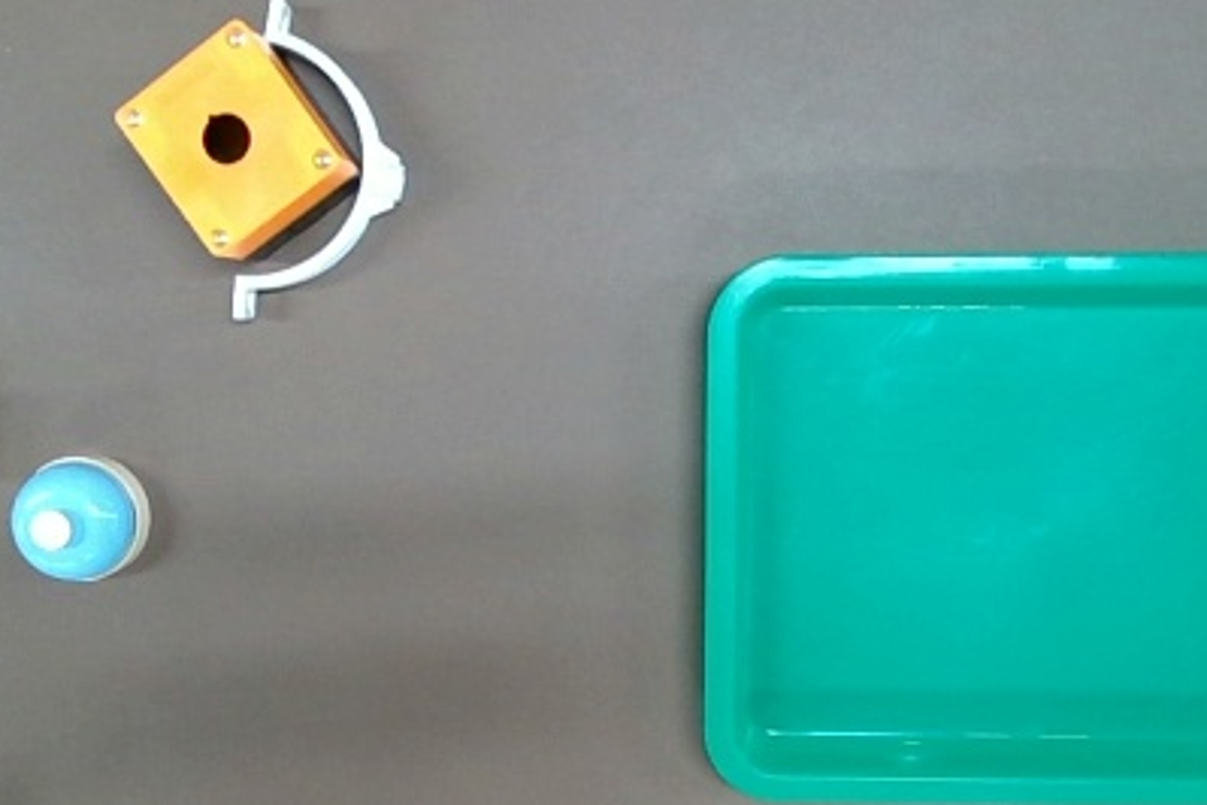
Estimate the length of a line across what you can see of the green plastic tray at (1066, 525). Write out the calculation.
Real size ≈ 26.1 cm
Edges: (1068, 804), (1074, 259)
Size in the image = √((1074 − 1068)² + (804 − 259)²) = 545 px
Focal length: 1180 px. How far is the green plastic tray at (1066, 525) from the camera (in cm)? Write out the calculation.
Depth = focal length × real size / size in the image = 1180 × 26.1 / 545 = 56.5 cm
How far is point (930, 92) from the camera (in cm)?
55.2
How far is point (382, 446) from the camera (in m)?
0.589
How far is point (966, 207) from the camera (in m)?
0.558
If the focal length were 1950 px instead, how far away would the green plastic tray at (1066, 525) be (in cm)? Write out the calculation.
Depth = focal length × real size / size in the image = 1950 × 26.1 / 545 = 93.4 cm
